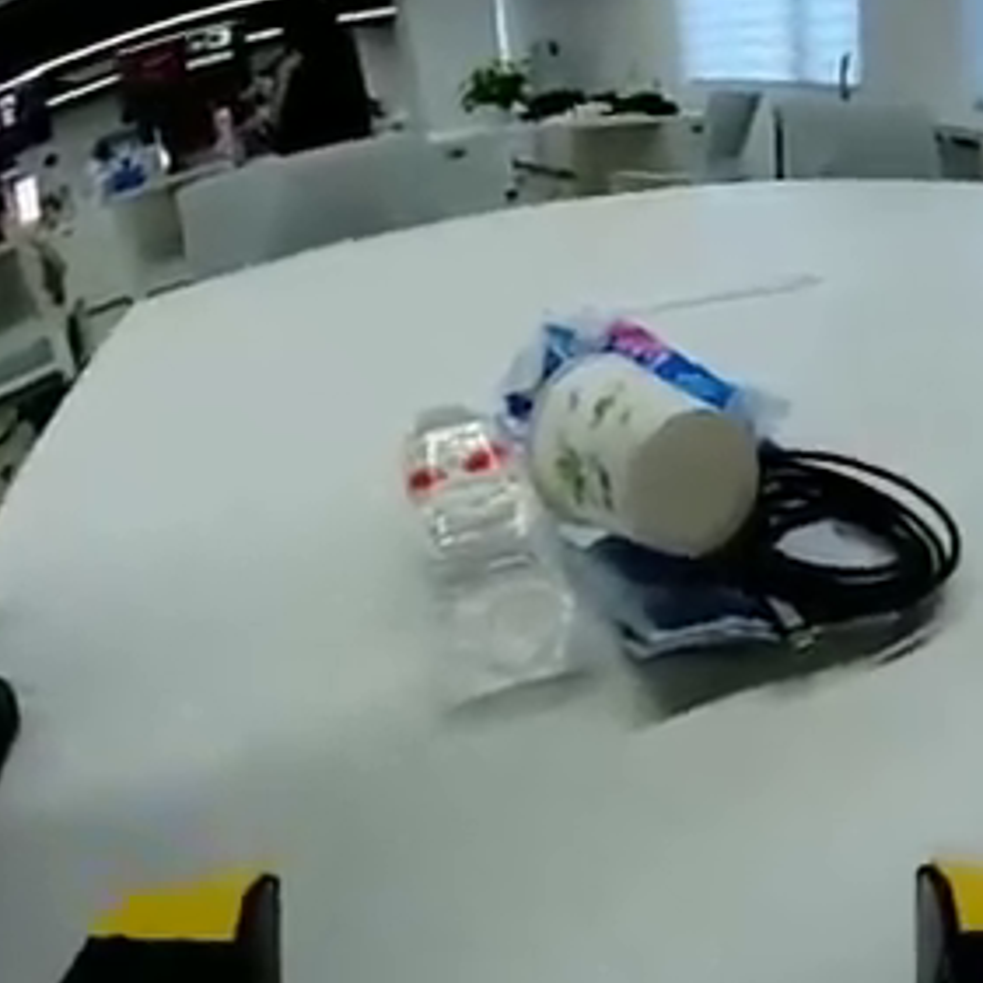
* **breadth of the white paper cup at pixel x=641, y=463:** 2.1 in.
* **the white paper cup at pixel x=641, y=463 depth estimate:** 9.6 in.
